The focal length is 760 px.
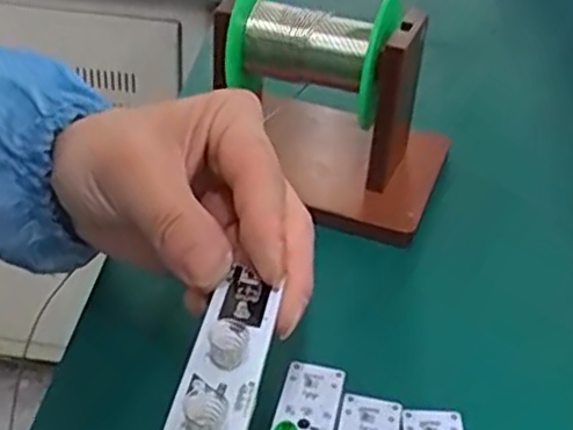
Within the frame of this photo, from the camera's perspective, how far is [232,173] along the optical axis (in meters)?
0.267

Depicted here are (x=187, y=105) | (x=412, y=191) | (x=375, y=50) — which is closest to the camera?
(x=187, y=105)

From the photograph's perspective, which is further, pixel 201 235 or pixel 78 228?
pixel 78 228

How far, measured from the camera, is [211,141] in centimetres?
27.6

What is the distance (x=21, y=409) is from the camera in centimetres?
119.0

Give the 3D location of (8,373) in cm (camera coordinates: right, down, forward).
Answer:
(-43.8, 25.0, 120.4)

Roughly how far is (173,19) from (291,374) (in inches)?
23.53

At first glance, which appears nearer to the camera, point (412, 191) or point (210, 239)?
point (210, 239)

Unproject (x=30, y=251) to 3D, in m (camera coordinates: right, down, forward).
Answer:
(-0.105, 0.015, 0.313)

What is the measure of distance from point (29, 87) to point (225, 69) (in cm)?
10.0

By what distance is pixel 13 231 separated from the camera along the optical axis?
0.995 ft

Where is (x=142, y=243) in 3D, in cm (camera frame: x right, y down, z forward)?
(-5.0, 1.0, 26.5)

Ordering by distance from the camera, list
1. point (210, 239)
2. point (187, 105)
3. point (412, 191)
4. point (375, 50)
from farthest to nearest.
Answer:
point (412, 191) > point (375, 50) > point (187, 105) > point (210, 239)

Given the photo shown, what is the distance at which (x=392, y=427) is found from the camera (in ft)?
0.897

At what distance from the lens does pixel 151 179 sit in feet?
0.857

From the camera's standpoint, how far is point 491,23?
68.4cm

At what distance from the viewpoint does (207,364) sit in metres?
0.219

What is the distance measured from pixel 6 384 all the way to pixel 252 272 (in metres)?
1.078

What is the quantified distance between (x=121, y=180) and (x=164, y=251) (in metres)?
0.029

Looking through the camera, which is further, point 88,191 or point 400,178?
point 400,178

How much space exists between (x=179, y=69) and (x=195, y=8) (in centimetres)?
7.2

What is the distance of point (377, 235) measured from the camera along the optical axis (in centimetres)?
37.1

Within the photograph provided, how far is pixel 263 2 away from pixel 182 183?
15.3 cm
